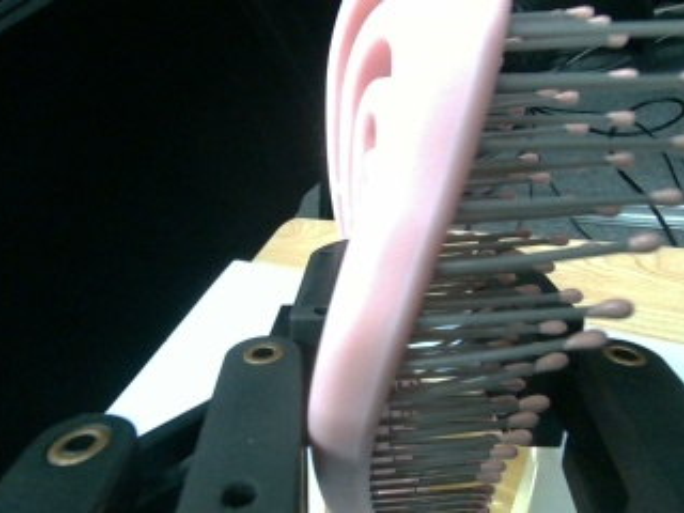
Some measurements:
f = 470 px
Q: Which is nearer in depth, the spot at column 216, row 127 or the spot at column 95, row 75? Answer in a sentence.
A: From the camera's viewpoint, the closer of the spot at column 216, row 127 and the spot at column 95, row 75 is the spot at column 95, row 75.
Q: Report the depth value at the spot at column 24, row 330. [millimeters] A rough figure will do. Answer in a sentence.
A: The depth of the spot at column 24, row 330 is 977 mm.
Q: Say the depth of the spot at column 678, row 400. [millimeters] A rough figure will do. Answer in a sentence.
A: In camera coordinates, the spot at column 678, row 400 has a depth of 61 mm.
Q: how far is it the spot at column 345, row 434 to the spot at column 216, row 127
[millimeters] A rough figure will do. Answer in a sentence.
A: The spot at column 345, row 434 and the spot at column 216, row 127 sit about 1233 mm from each other.
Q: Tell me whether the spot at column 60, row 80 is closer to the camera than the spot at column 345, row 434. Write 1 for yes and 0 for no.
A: 0
